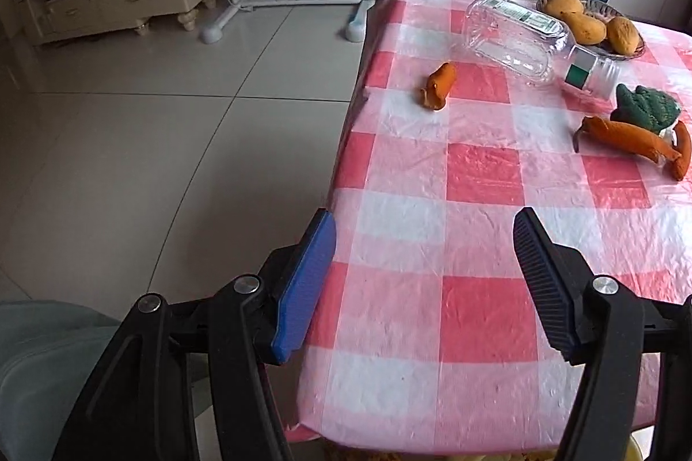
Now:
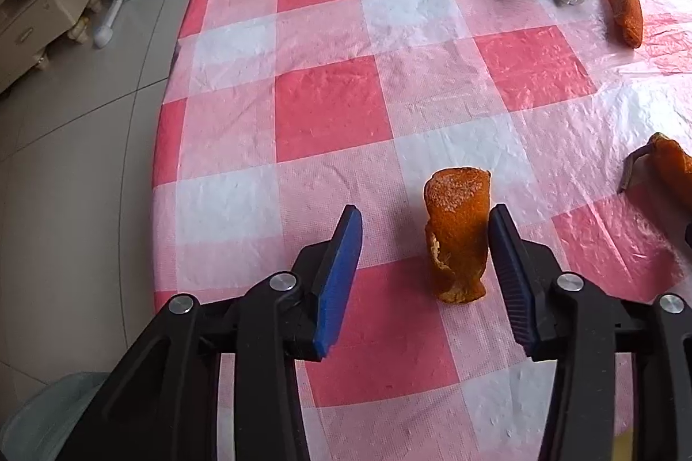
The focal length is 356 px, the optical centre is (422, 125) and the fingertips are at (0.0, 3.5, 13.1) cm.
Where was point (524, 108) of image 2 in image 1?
[605, 207]
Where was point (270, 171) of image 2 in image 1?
[441, 204]
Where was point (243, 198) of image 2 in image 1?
[418, 215]
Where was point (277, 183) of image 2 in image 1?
[445, 213]
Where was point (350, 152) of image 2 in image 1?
[497, 207]
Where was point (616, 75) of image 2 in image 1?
[665, 199]
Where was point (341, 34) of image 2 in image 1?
[496, 128]
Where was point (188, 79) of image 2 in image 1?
[377, 120]
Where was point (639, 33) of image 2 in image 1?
[685, 172]
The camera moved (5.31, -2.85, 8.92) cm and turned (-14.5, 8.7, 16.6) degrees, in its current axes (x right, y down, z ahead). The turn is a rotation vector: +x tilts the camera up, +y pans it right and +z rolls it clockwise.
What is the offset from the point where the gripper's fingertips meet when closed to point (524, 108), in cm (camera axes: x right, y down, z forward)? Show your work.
Same point in image 1: (605, 207)
Lens distortion: too large to triangulate
Depth by eye ≈ 17.2 cm
Right of the camera ≈ 5.1 cm
Down from the camera ≈ -0.8 cm
From the fingertips = (right, down, depth) − fingertips = (5.1, -0.8, 17.2) − (0.0, 3.5, 13.1) = (5.1, -4.3, 4.1) cm
Between the fingers? no
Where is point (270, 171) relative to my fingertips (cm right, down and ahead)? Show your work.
Same point in image 1: (441, 204)
Lens distortion: too large to triangulate
Depth by eye ≈ 15.3 cm
Right of the camera ≈ -7.0 cm
Down from the camera ≈ 2.1 cm
From the fingertips = (right, down, depth) − fingertips = (-7.0, 2.1, 15.3) − (0.0, 3.5, 13.1) = (-7.0, -1.4, 2.2) cm
Between the fingers? no
